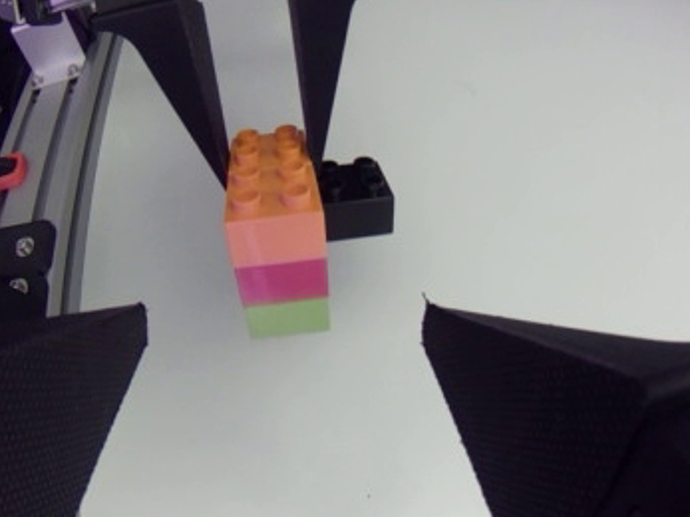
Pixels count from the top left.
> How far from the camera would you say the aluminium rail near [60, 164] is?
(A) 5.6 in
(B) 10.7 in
(B) 10.7 in
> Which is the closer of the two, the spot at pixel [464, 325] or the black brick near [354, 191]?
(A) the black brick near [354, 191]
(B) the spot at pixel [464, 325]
(B) the spot at pixel [464, 325]
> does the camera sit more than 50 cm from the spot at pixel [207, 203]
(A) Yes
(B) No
(B) No
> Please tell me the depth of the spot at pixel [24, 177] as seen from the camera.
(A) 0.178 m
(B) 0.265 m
(B) 0.265 m
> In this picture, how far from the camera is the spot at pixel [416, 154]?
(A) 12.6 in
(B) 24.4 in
(A) 12.6 in
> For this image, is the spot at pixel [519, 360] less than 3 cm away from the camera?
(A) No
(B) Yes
(A) No
